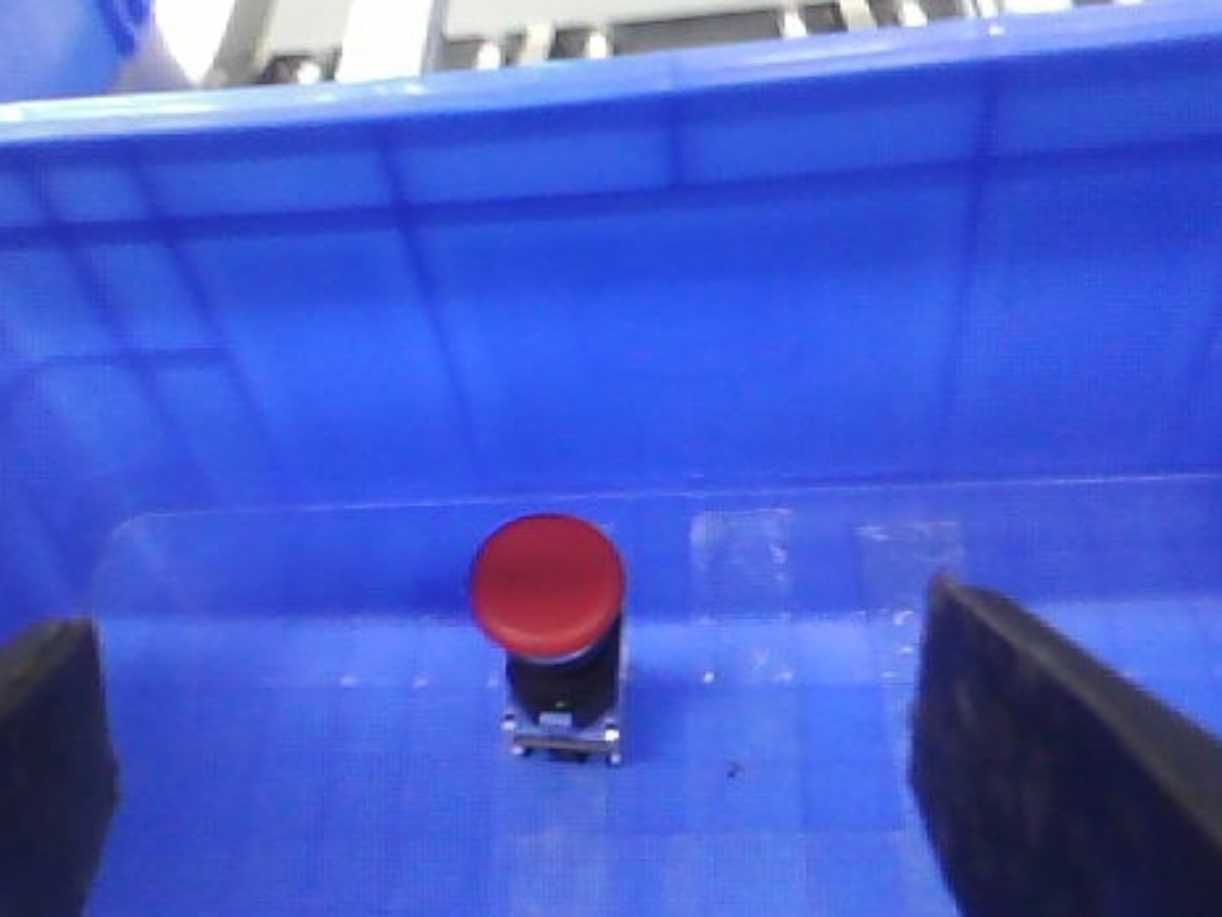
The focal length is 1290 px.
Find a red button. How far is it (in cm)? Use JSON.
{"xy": [549, 583], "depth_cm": 30.5}
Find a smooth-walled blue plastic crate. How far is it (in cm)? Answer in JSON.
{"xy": [846, 320], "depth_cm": 33.8}
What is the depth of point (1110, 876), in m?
0.085
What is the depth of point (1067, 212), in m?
0.306
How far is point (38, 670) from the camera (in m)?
0.101
